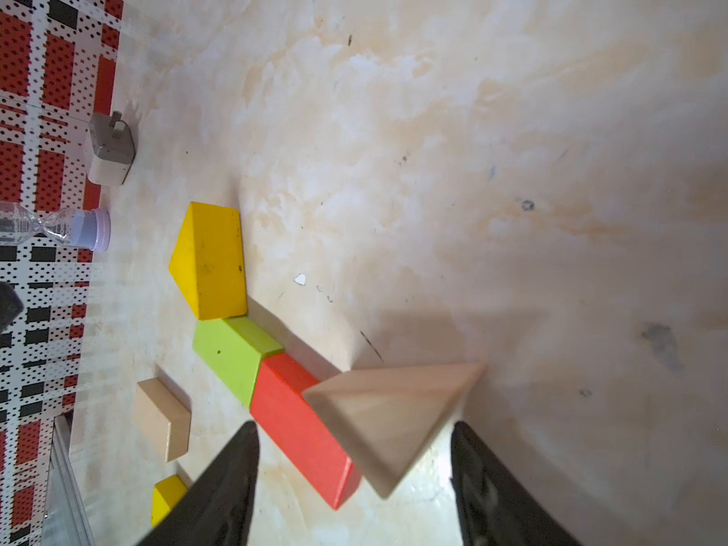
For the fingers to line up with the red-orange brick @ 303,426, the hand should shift 2.0 centimetres to the left.
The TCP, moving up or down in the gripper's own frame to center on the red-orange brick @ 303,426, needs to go 2.4 centimetres down.
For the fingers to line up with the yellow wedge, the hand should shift 7.4 centimetres to the left.
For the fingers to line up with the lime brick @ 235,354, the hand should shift 5.9 centimetres to the left.
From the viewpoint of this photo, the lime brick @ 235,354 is 15.5 centimetres away.
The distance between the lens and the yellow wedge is 16.0 centimetres.
